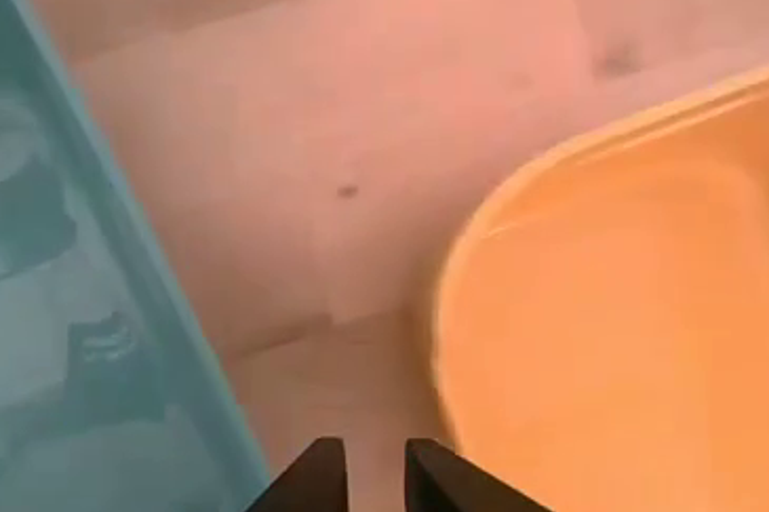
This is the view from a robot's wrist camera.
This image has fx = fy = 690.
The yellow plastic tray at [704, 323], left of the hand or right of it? right
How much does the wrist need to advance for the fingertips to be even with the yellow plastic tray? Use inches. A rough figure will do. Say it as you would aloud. four inches
